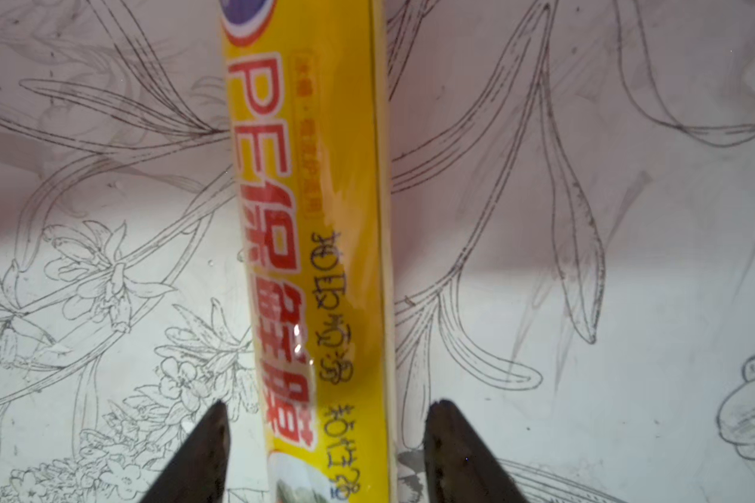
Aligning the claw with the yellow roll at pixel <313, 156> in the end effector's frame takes 0.5 cm left and 5.6 cm up.
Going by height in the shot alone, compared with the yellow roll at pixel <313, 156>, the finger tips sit lower.
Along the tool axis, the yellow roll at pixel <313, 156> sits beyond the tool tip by 1.9 cm.
